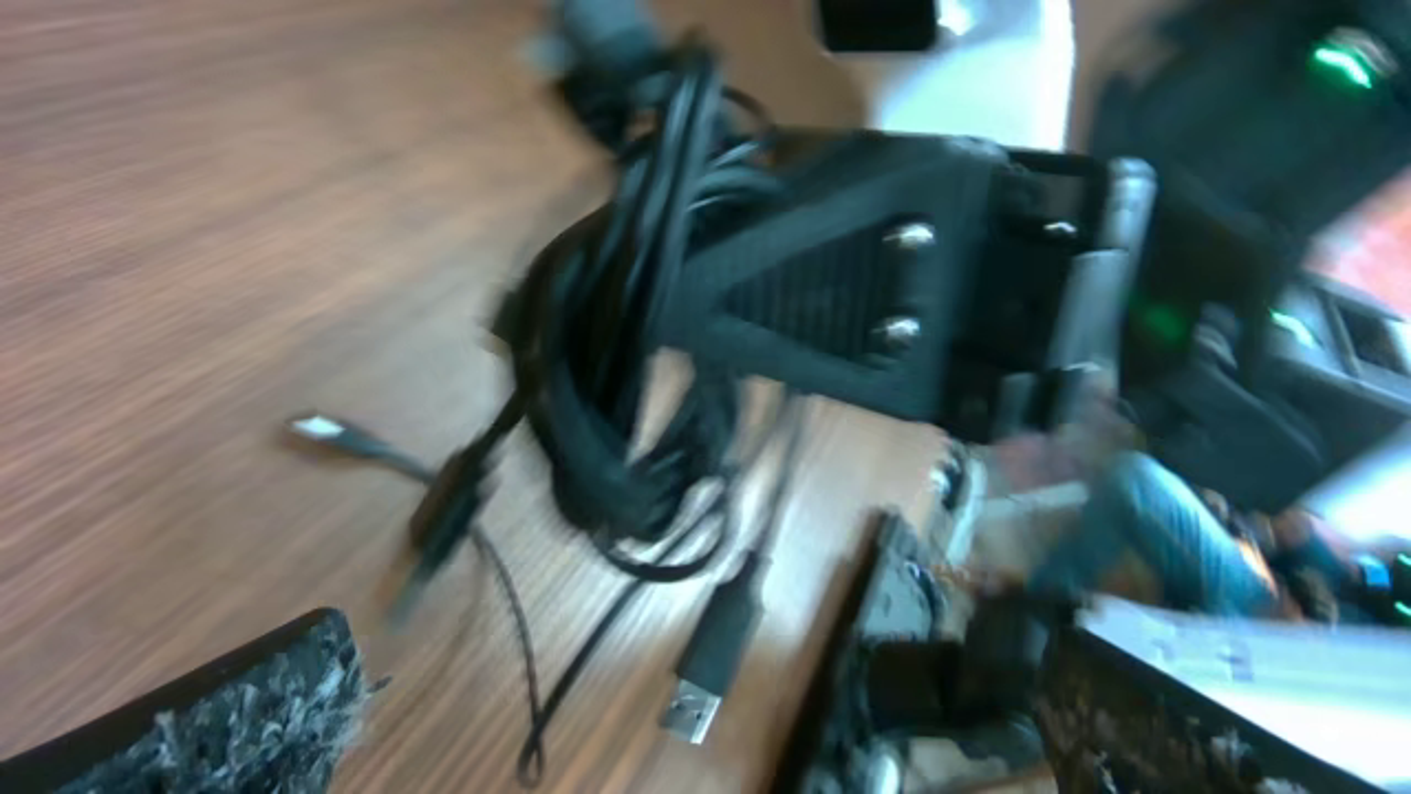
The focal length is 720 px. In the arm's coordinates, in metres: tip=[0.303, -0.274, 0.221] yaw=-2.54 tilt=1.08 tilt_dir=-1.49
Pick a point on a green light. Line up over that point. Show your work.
Green light: at (1330, 56)
Where the gripper would land: (247, 684)
Error right in the picture ≈ 0.119 m
Error up in the picture ≈ 0.135 m
Picture right, in the arm's axes = (cos(yaw), sin(yaw)) = (cos(-2.54), sin(-2.54)) = (-0.824, -0.566)
Picture up, in the arm's axes = (-sin(yaw), cos(yaw)) = (0.566, -0.824)
Move = error right × picture right + error up × picture up = 0.119 × (-0.824, -0.566) + 0.135 × (0.566, -0.824) = (-0.022, -0.179) m
Goal = tip + move = (0.303, -0.274) + (-0.022, -0.179) = (0.281, -0.453) m
Distance to move = √((-0.022)² + (-0.179)²) = 0.180 m
Already lined up (within 0.02 m)? 0.180 ≥ 0.02, so no
